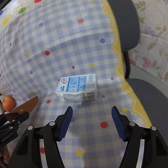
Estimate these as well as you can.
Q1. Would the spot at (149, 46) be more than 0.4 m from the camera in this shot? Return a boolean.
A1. false

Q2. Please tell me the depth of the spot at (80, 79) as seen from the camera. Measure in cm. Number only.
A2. 22.0

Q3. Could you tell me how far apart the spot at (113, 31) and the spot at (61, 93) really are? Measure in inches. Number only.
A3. 8.6

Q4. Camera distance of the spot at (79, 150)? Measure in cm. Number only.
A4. 10.8

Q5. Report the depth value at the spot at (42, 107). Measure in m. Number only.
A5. 0.207

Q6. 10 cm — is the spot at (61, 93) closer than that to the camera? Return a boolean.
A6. false

